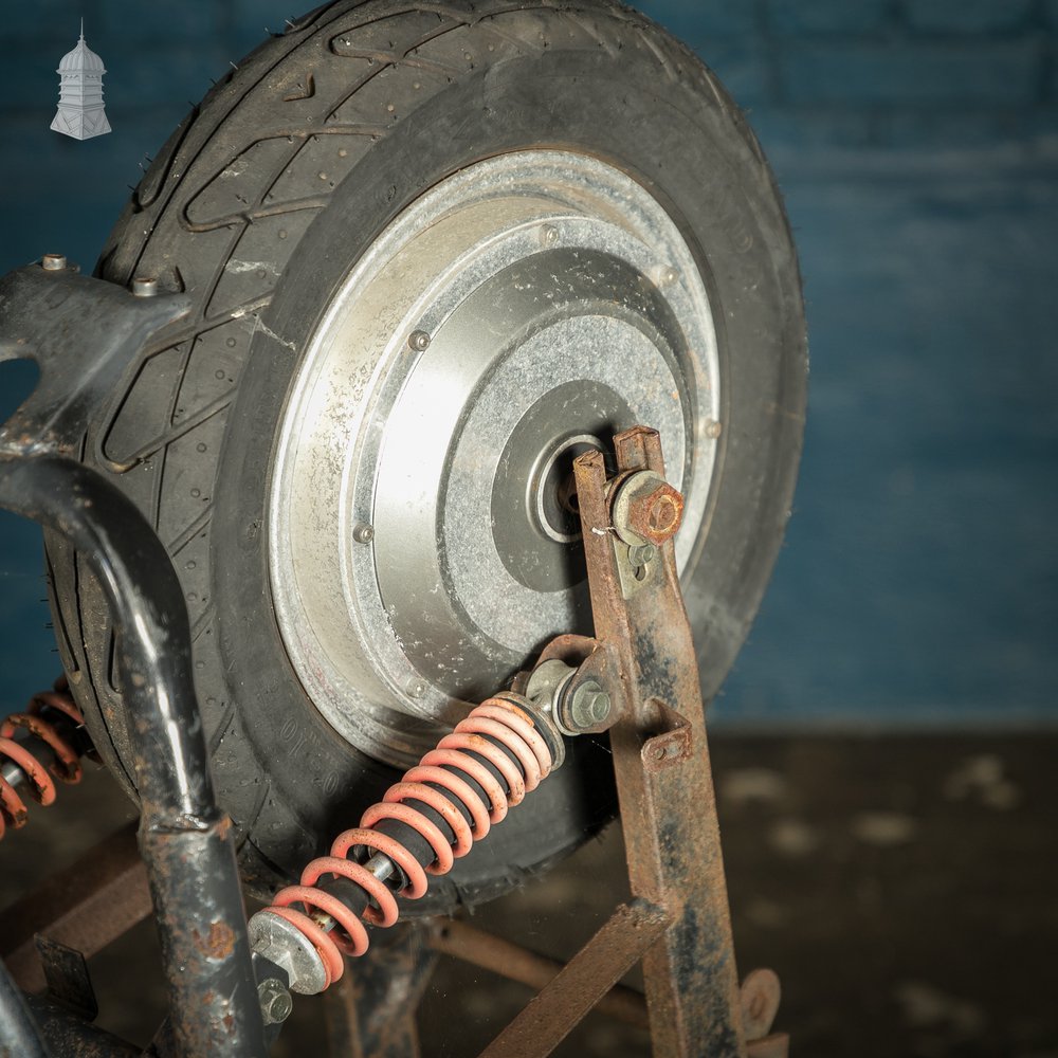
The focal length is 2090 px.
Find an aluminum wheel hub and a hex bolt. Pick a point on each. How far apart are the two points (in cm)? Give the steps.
Aluminum wheel hub: at (476, 434), depth ≈ 94.0 cm
Hex bolt: at (646, 509), depth ≈ 93.5 cm
Gap in the image plane ≈ 8.3 cm
Depth gap = 94.0 − 93.5 = 0.5 cm
Straight-line distance = √(gap in the image plane² + depth gap²) = √(8.3² + 0.5²) = 8.3 cm
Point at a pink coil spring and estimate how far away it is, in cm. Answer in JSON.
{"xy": [395, 808], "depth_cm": 89.1}
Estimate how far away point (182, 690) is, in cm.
80.3
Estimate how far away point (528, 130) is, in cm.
94.8
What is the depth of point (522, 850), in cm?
105.2
